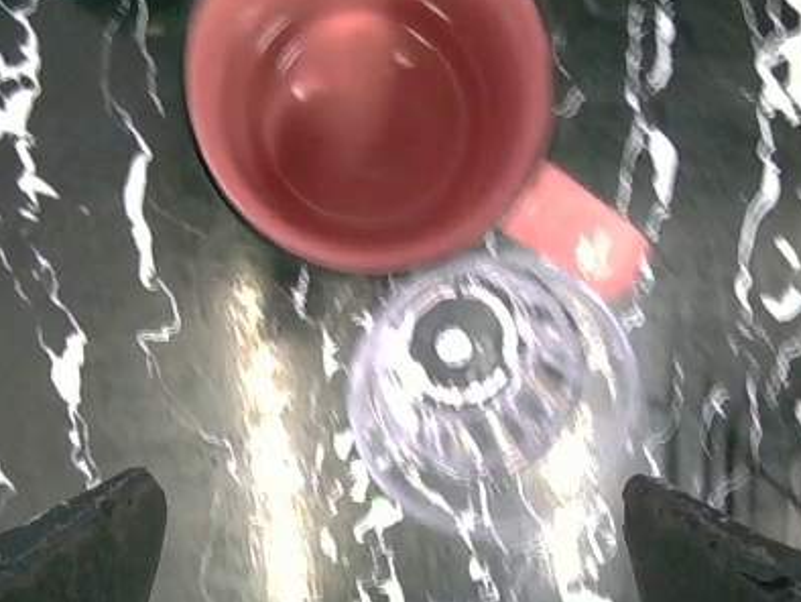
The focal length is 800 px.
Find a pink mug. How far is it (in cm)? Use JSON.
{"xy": [364, 82], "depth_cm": 28.4}
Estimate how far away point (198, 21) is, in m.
0.172
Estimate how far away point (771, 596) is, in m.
0.092
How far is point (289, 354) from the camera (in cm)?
31.2
